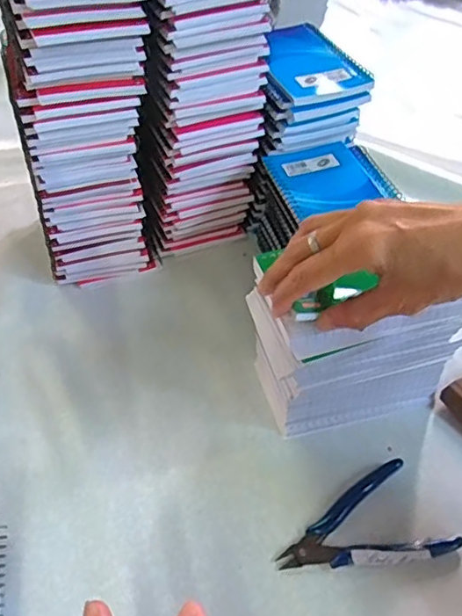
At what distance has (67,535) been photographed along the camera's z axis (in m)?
0.41

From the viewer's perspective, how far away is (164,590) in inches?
15.36

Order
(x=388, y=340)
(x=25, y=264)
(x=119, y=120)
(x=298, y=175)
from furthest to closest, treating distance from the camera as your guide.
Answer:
(x=25, y=264) > (x=298, y=175) > (x=119, y=120) > (x=388, y=340)

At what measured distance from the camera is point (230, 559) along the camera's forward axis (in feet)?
1.33

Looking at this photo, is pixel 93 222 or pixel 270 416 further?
pixel 93 222

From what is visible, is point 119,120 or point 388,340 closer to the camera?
point 388,340

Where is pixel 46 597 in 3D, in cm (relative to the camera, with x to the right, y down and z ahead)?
(-12.2, 19.1, 38.3)

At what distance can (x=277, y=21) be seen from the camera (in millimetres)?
957

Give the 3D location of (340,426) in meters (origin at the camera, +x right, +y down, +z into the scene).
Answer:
(0.089, 0.096, 0.477)

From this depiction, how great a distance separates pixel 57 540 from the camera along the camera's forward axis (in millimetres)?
408

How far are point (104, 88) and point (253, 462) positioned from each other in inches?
12.20

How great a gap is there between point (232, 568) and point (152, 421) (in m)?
0.13

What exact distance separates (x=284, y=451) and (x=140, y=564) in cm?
13.5

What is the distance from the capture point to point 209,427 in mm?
476

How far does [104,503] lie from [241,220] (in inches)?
12.30

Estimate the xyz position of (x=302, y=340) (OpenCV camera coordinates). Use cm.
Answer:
(4.7, 2.1, 38.1)

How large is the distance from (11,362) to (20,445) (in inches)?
3.35

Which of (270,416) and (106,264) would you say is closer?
(270,416)

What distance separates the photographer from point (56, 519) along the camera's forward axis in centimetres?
41.8

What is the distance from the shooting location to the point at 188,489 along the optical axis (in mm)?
439

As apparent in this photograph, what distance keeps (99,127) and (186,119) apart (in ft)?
0.24

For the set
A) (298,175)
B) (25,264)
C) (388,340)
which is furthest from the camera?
(25,264)

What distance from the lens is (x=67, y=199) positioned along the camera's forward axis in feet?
1.67
